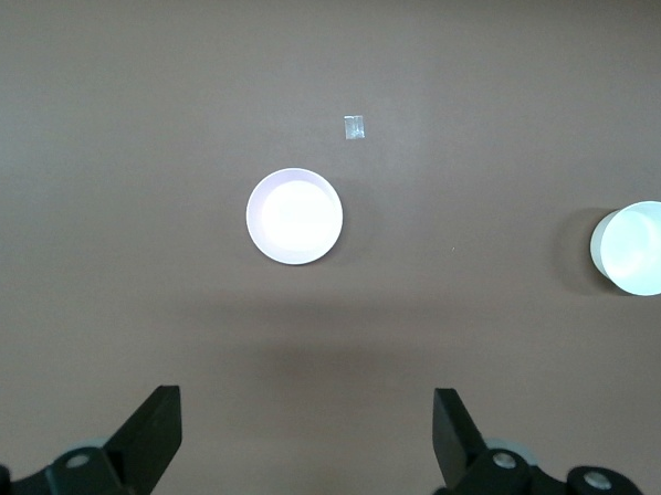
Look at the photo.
The gap between the jaw tips and the pink bowl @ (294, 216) is about 41.3 cm.
